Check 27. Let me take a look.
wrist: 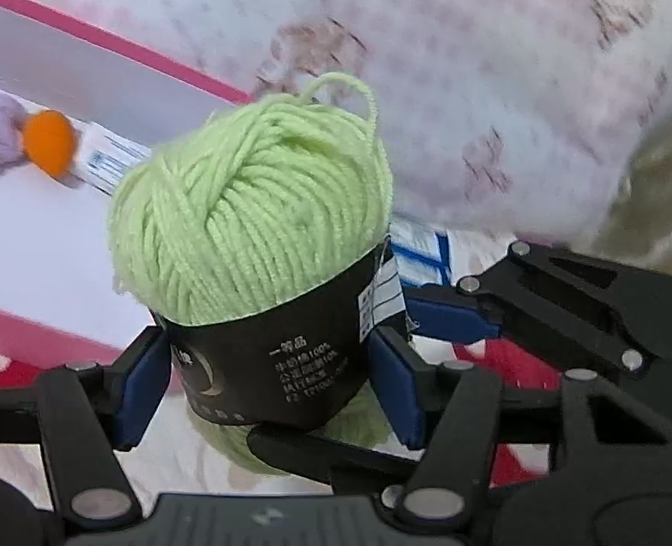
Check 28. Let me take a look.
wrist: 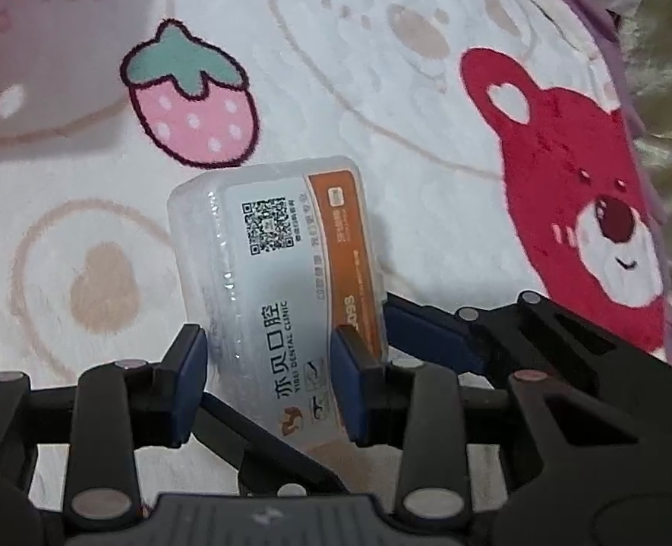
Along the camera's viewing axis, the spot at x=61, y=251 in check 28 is 20.2 centimetres out.
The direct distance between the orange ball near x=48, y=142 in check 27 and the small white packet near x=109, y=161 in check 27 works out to 5.0 centimetres.
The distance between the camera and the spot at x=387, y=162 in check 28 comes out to 29.2 centimetres.
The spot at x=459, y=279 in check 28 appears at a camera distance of 29.2 centimetres.
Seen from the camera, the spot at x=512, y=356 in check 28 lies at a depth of 17.2 centimetres.
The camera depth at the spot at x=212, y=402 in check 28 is 14.3 centimetres.
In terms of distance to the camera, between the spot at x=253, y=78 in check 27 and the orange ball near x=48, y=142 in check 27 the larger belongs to the spot at x=253, y=78 in check 27.
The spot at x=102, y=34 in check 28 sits 23.3 centimetres from the camera.
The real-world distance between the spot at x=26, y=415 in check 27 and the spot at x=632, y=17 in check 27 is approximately 60.8 centimetres.
